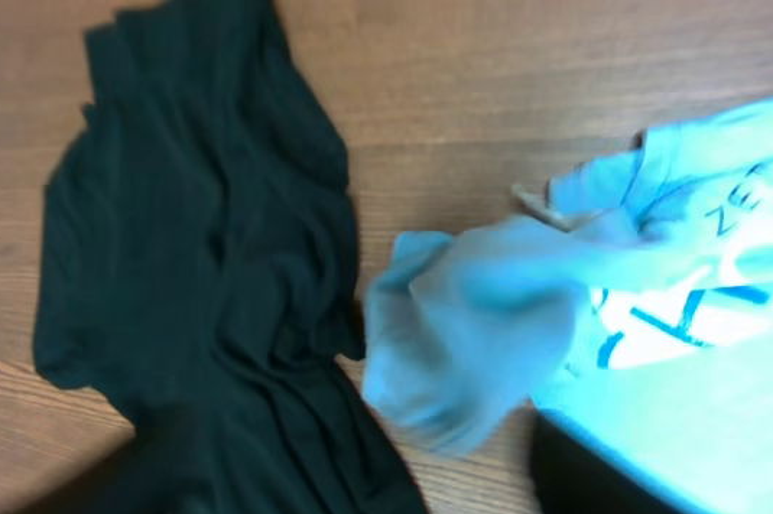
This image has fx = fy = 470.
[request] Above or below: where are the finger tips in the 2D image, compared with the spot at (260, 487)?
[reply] Above
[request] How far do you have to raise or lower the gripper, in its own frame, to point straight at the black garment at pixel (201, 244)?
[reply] Down 0.073 meters
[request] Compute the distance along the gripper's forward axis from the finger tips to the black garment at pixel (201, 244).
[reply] Around 0.254 meters
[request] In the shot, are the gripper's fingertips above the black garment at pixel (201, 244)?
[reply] No
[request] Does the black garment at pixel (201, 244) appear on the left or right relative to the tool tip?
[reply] Left
